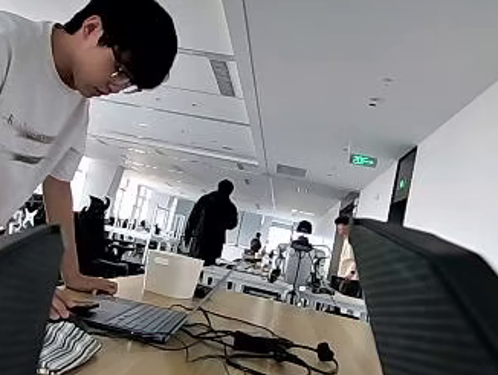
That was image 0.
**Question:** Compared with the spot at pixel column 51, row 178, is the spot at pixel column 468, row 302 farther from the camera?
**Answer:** Nope.

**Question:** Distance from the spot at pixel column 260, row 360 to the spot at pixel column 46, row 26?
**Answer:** 77.8 cm.

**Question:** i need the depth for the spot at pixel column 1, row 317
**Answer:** 7.1 cm.

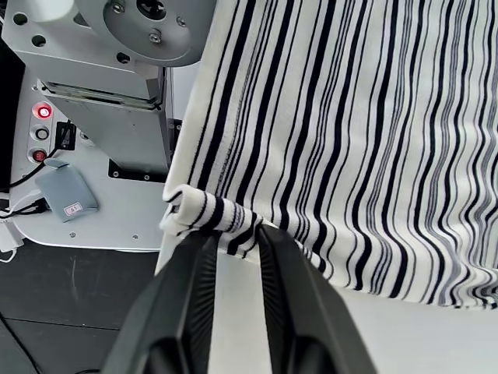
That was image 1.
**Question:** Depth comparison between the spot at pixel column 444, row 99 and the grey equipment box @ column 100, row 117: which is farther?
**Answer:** The grey equipment box @ column 100, row 117.

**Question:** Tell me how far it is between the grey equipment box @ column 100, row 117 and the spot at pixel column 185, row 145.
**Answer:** 19.4 cm.

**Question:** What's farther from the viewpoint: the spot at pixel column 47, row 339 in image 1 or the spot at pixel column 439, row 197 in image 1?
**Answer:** The spot at pixel column 47, row 339 in image 1.

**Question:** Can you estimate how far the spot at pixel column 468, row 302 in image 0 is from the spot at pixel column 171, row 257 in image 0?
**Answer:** 130.8 cm.

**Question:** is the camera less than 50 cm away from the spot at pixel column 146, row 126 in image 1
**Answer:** Yep.

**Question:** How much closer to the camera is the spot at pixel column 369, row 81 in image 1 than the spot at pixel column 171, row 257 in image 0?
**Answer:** 119.6 cm.

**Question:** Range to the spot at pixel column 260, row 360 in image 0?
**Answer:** 89.2 cm.

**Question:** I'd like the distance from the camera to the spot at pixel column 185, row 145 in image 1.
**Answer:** 10.3 cm.

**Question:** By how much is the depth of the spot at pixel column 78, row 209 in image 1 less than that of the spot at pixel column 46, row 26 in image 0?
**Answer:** 29.8 cm.

